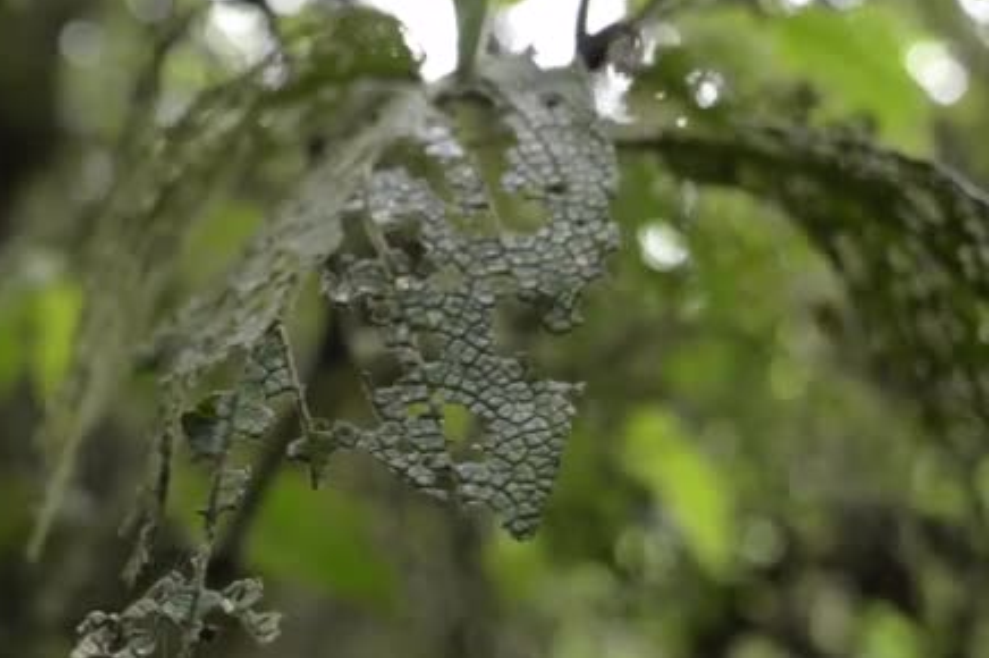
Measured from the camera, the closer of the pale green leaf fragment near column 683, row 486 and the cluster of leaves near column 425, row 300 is the cluster of leaves.
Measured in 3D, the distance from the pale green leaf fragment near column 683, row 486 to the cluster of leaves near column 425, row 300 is 380 millimetres.
